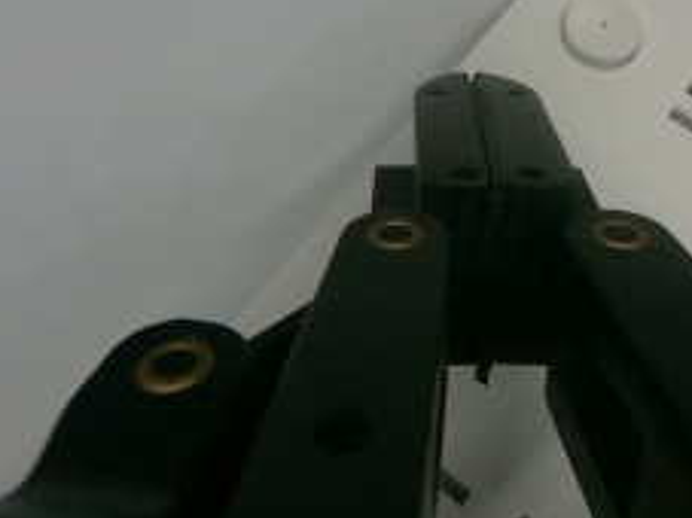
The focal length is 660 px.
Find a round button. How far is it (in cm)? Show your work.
Location: (602, 19)
Opposite edges: (566, 23), (643, 42)
Size in pixels = sqrt((643 - 566)^2 + (42 - 23)^2) = 79 px
Physical size: about 1.4 cm
Depth = focal length * physical size / size in pixels = 660 * 1.4 / 79 = 11.7 cm
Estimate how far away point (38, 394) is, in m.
0.124
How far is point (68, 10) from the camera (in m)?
0.158
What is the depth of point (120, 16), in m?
0.158
